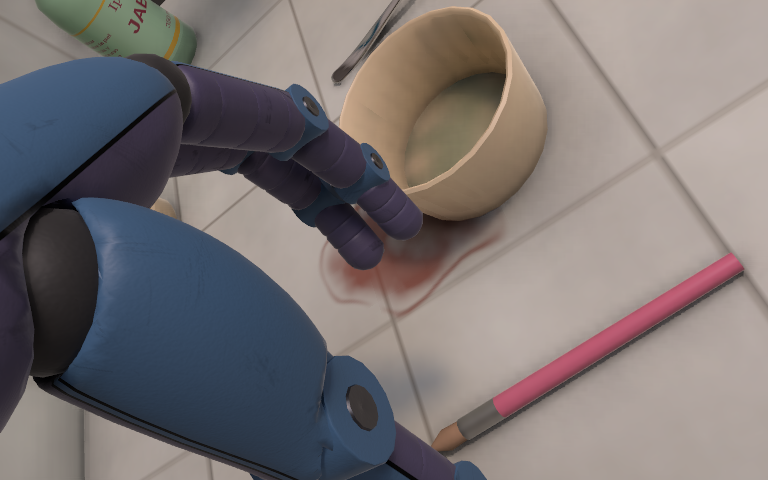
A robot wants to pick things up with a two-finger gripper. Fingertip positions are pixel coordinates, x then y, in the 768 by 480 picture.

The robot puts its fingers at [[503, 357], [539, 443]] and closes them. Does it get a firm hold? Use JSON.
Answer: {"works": true}

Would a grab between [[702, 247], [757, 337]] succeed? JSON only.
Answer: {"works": false, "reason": "off_balance"}

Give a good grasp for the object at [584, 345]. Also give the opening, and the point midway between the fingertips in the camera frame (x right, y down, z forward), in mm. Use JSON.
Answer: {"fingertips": [[558, 332], [595, 398]], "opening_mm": 32, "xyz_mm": [80, 52, 273]}

